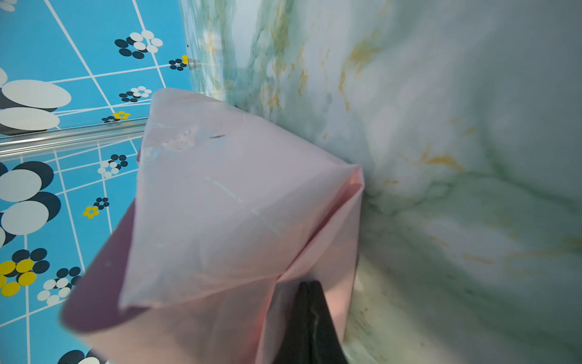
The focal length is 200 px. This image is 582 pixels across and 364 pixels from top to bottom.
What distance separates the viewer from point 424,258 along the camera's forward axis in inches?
2.78

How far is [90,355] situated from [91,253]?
0.222 meters

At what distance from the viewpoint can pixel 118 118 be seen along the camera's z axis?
588 mm

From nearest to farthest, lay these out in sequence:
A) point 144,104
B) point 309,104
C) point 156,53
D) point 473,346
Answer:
point 473,346, point 309,104, point 156,53, point 144,104

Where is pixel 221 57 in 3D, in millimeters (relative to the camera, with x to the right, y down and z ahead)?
(-93, -119, 215)

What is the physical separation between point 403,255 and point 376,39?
71mm

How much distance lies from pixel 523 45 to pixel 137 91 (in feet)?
2.363

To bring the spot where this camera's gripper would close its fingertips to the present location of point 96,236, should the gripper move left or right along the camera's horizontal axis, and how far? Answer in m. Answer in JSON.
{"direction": "left", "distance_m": 0.571}

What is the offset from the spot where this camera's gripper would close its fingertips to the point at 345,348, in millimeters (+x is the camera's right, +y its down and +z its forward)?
(28, 68, 54)

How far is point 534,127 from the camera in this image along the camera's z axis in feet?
0.132

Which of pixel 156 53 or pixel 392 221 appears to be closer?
pixel 392 221

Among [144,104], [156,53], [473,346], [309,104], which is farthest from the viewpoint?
[144,104]

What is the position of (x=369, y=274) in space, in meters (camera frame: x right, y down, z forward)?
(0.030, 0.045, 0.100)

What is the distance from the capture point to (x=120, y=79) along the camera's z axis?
1.580ft

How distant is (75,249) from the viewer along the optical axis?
0.524 metres

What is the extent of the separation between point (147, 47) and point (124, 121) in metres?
0.285

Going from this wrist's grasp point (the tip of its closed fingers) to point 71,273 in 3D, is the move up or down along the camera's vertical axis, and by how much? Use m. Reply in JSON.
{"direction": "down", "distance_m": 0.176}

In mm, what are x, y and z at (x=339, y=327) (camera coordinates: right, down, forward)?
(19, 89, 128)

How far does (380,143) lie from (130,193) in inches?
30.10

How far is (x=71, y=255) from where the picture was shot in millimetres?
517

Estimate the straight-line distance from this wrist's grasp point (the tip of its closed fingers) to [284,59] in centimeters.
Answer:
11.3

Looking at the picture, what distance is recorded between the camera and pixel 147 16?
386 millimetres

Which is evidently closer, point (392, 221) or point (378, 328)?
point (392, 221)

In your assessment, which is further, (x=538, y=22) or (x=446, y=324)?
(x=446, y=324)

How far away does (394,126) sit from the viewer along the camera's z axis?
6.6cm

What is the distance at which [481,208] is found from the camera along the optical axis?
0.170 feet

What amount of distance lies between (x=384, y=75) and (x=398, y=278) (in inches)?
2.89
